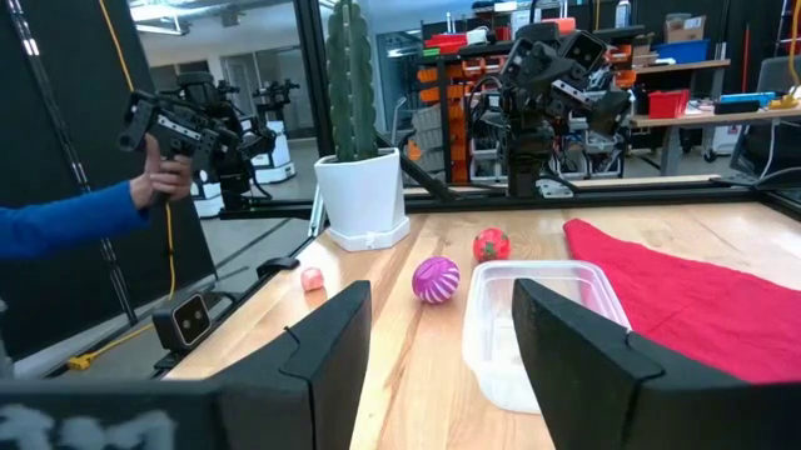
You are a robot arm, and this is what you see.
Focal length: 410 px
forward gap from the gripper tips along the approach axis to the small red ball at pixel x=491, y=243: 37.6cm
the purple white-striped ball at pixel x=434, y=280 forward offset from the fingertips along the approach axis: 29.8cm
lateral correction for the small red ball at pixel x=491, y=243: right: 10.1cm
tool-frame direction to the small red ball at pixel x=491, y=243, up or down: down
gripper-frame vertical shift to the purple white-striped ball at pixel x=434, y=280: down: 15.4cm
